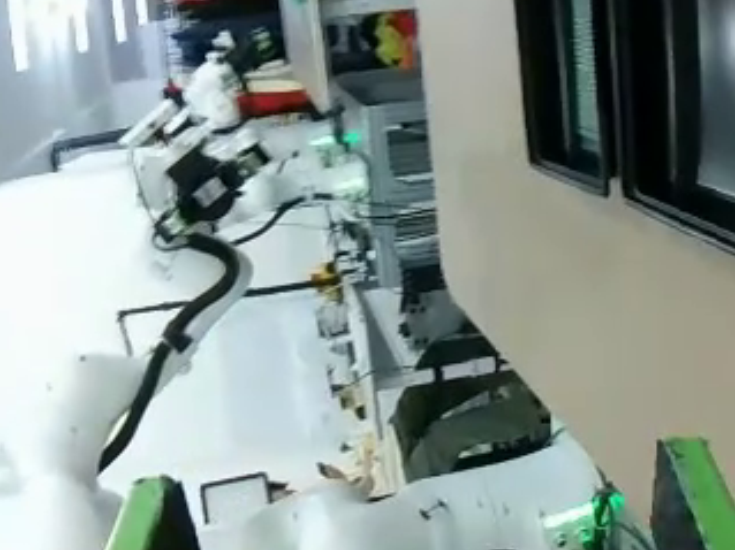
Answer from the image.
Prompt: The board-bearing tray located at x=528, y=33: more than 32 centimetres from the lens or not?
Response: Yes.

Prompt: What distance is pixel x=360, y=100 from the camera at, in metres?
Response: Estimated at 2.661 metres.

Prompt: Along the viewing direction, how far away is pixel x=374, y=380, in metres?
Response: Close to 2.690 metres.

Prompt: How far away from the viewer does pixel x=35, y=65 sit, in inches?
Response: It's 203.3 inches away.

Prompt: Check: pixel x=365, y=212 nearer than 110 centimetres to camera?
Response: No.

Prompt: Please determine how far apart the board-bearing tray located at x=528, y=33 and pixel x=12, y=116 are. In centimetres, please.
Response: Around 472.0 centimetres, point to point.

